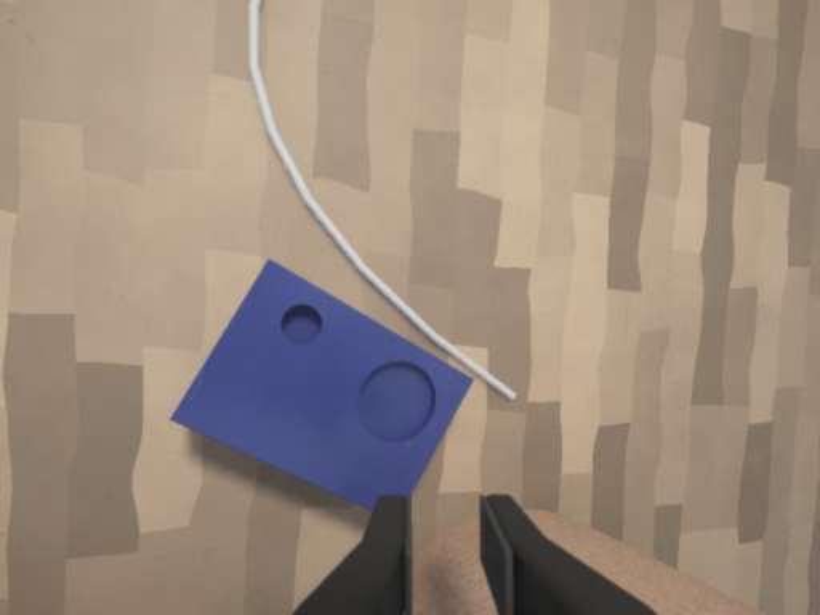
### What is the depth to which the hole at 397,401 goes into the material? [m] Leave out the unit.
0.005

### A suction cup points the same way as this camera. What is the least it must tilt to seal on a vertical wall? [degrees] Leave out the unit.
72

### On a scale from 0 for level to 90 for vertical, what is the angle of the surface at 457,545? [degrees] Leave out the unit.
81

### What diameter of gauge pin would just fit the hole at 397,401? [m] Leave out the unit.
0.031

